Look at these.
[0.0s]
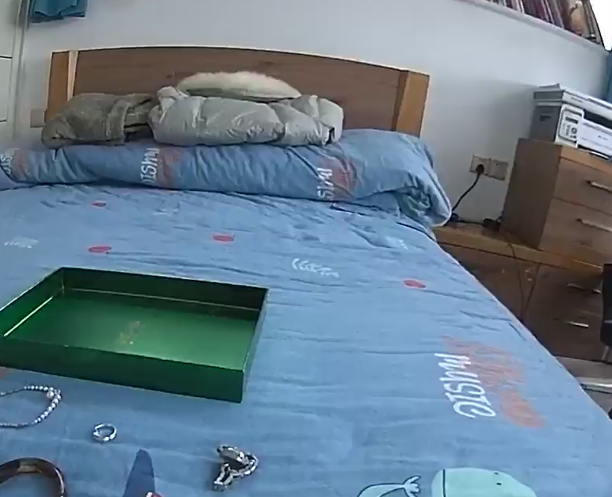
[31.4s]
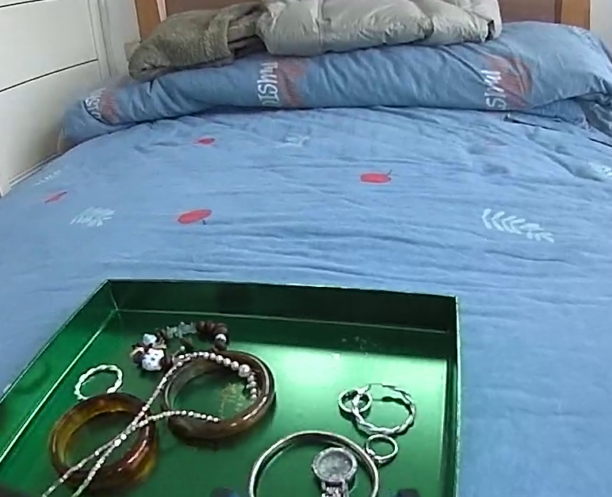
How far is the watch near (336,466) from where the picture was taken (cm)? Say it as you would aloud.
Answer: Twenty-four centimetres
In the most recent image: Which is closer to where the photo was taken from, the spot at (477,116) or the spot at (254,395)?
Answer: The spot at (254,395)
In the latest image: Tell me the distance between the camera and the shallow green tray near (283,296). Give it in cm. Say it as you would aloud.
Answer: Thirty-eight centimetres
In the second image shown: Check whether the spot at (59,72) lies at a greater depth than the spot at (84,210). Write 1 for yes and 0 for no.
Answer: 1
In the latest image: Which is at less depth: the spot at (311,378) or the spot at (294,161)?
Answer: The spot at (311,378)
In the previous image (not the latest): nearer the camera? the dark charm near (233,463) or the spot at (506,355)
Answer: The dark charm near (233,463)
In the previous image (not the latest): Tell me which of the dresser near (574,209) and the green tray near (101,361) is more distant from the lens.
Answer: The dresser
